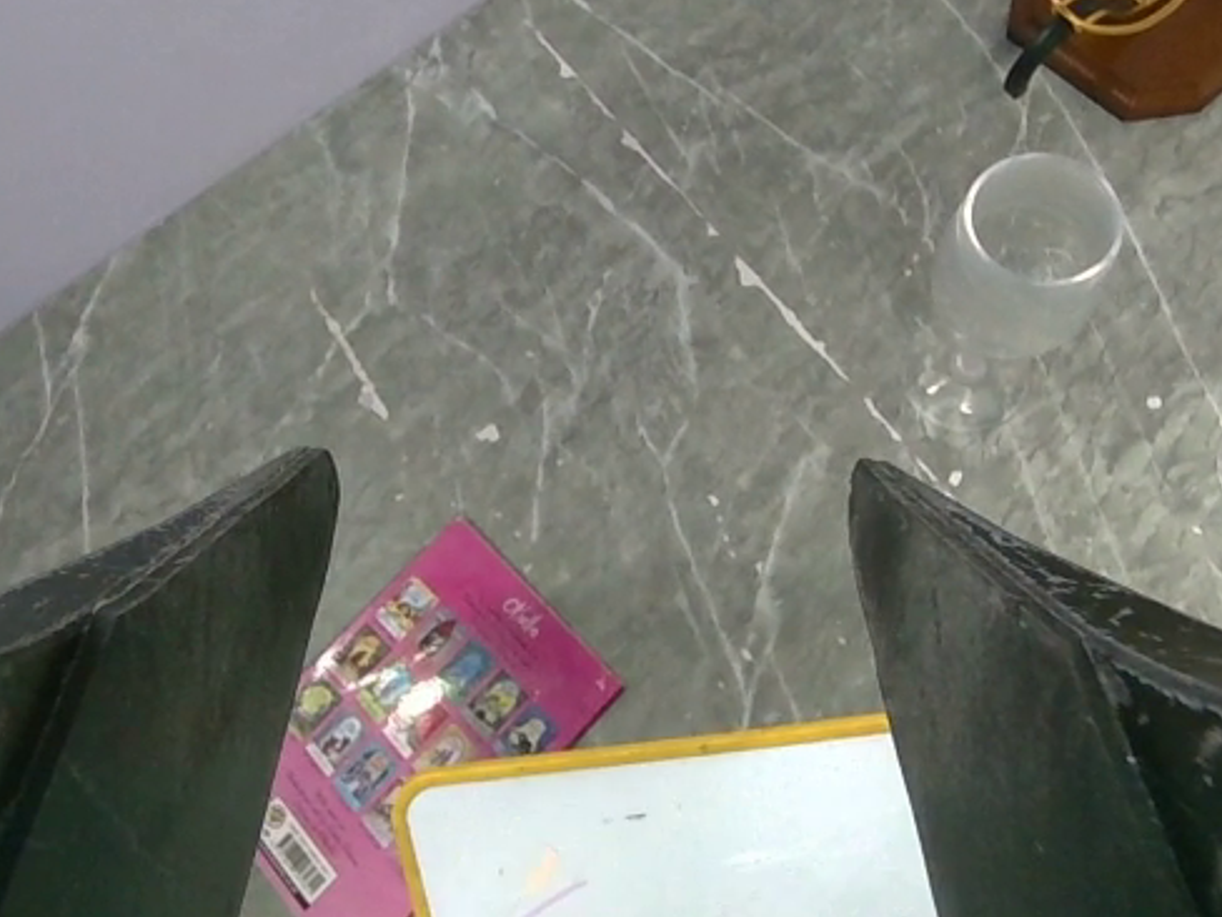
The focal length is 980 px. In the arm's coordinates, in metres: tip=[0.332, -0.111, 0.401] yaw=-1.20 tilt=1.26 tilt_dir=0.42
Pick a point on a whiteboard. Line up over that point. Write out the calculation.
Whiteboard: at (765, 835)
Spot straight below the gripper: (730, 669)
Offset right in the image ≈ 0.015 m
Offset up in the image ≈ -0.069 m
Image right, in the arm's axes = (cos(yaw), sin(yaw)) = (cos(-1.20), sin(-1.20)) = (0.362, -0.932)
Image up, in the arm's axes = (-sin(yaw), cos(yaw)) = (0.932, 0.362)
Move = offset right × image right + offset up × image up = 0.015 × (0.362, -0.932) + (-0.069) × (0.932, 0.362) = (-0.059, -0.039) m
Goal = tip + move = (0.332, -0.111) + (-0.059, -0.039) = (0.273, -0.150) m
Length of the move = √((-0.059)² + (-0.039)²) = 0.071 m
Lined up to begin with (within 0.02 m)? 0.071 ≥ 0.02, so no
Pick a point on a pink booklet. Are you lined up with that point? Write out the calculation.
Pink booklet: at (459, 665)
Spot straight below the gripper: (730, 669)
Offset right in the image ≈ -0.144 m
Offset up in the image ≈ 0.002 m
Image right, in the arm's axes = (cos(yaw), sin(yaw)) = (cos(-1.20), sin(-1.20)) = (0.362, -0.932)
Image up, in the arm's axes = (-sin(yaw), cos(yaw)) = (0.932, 0.362)
Move = offset right × image right + offset up × image up = -0.144 × (0.362, -0.932) + 0.002 × (0.932, 0.362) = (-0.050, 0.135) m
Goal = tip + move = (0.332, -0.111) + (-0.050, 0.135) = (0.282, 0.024) m
Length of the move = √((-0.050)² + 0.135²) = 0.144 m
Lined up (within 0.02 m)? 0.144 ≥ 0.02, so no
